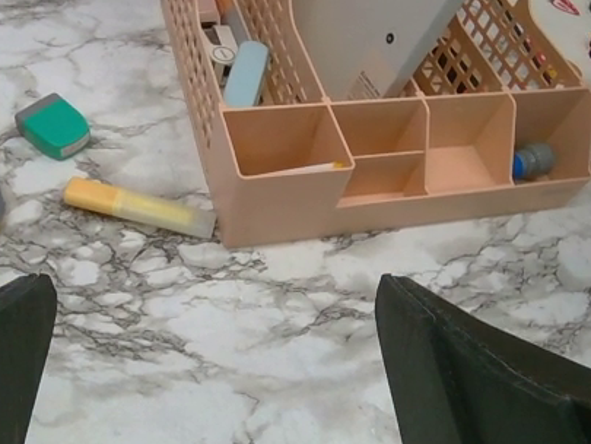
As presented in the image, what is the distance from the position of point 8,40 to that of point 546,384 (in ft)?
1.89

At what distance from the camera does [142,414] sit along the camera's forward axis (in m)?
0.36

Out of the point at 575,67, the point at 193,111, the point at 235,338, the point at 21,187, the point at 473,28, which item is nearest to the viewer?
the point at 235,338

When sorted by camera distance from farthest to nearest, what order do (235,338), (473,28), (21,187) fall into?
(473,28)
(21,187)
(235,338)

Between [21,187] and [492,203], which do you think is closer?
[21,187]

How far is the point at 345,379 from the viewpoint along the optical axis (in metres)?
0.41

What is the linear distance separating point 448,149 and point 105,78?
0.32 metres

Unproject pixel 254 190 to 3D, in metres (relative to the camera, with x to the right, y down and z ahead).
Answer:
(-0.029, -0.021, 0.391)

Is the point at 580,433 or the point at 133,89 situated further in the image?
the point at 133,89

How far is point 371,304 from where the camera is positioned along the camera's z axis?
445 mm

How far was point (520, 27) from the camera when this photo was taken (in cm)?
56.4

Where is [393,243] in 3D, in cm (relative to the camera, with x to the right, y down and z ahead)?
(8.0, 1.8, 48.4)

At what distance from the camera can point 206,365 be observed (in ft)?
1.27

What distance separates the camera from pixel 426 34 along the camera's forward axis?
0.42 meters

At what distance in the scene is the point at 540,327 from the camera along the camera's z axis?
46.6cm

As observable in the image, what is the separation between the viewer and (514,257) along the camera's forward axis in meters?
0.50

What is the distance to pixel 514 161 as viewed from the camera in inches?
20.94

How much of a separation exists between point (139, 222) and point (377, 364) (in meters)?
0.20

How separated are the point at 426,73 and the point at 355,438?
14.95 inches

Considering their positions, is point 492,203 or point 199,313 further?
point 492,203

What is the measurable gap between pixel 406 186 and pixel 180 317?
0.718ft

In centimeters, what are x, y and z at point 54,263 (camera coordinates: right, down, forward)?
(-17.7, 3.1, 40.5)
